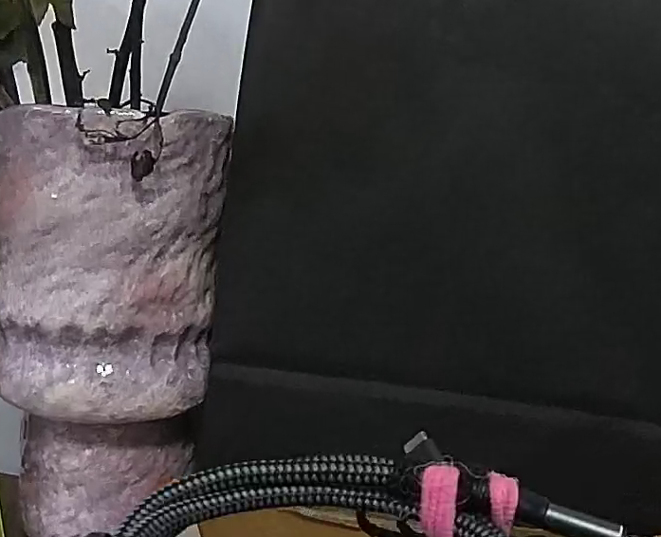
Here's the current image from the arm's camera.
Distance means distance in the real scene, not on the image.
The distance from the spot at pixel (545, 491) to the spot at pixel (504, 174) is 5.8 in.
The z-distance from the camera to the spot at pixel (638, 180) is 11.3 in.
Going straight from the spot at pixel (444, 440) to the spot at pixel (440, 224) covers 3.8 in.
Going straight from the spot at pixel (399, 472) to the spot at pixel (638, 180) covers 7.7 in.
Of the spot at pixel (440, 224) and the spot at pixel (399, 472), the one nearer the lens is the spot at pixel (399, 472).
The depth of the spot at pixel (504, 174) is 11.7 in.
